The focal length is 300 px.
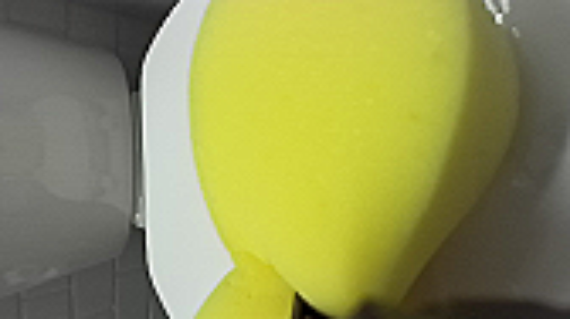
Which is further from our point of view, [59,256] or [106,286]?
[106,286]

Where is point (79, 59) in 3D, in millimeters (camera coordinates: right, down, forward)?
(-278, -145, 414)

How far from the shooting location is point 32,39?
1.267 ft

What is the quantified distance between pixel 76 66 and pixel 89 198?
0.18 m

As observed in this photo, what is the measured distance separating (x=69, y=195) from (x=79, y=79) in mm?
159

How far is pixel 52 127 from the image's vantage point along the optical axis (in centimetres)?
38.0

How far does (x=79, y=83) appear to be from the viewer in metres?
0.41

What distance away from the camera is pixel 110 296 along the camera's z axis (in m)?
0.61

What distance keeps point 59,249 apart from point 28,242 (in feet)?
0.13

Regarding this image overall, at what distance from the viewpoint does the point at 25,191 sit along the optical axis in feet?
1.20

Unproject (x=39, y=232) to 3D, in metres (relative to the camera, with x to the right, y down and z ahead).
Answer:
(-0.312, 0.092, 0.386)

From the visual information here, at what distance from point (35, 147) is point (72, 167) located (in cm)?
4.8

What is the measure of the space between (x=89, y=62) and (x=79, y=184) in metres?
0.17

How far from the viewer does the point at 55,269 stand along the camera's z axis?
42.4 cm

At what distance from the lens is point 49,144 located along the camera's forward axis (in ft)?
1.24

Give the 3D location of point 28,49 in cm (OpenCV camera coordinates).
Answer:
(-31.6, -14.4, 37.4)

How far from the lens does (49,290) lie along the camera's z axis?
0.54 m

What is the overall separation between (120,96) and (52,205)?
0.17 m

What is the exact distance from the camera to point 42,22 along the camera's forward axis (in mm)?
478

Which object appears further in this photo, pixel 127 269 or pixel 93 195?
pixel 127 269
